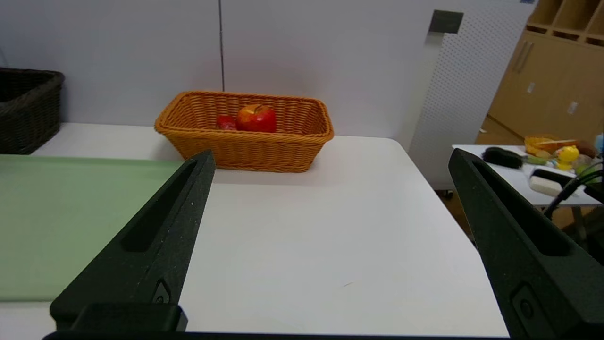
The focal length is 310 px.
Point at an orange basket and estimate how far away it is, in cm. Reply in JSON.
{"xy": [281, 151], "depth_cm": 51.8}
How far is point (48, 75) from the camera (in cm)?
57.3
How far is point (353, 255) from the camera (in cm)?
40.3
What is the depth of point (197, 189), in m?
0.106
